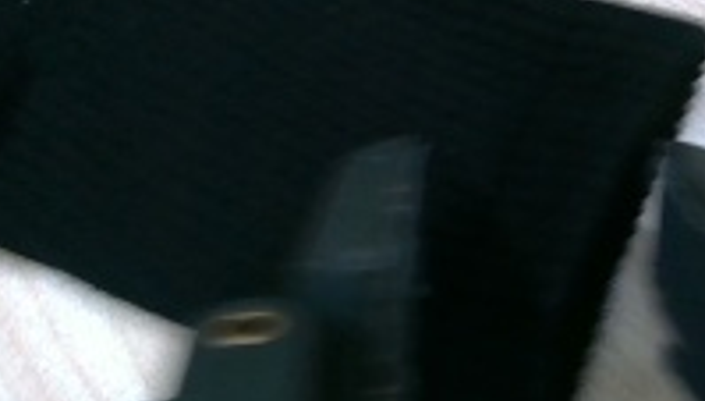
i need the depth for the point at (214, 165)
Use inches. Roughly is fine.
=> 4 inches
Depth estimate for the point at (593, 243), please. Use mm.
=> 90 millimeters
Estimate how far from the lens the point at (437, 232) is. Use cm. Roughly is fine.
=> 10 centimeters
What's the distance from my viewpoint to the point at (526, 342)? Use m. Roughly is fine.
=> 0.09 meters
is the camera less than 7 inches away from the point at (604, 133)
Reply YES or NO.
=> YES
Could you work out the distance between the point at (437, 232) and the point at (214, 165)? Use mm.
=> 32 millimeters
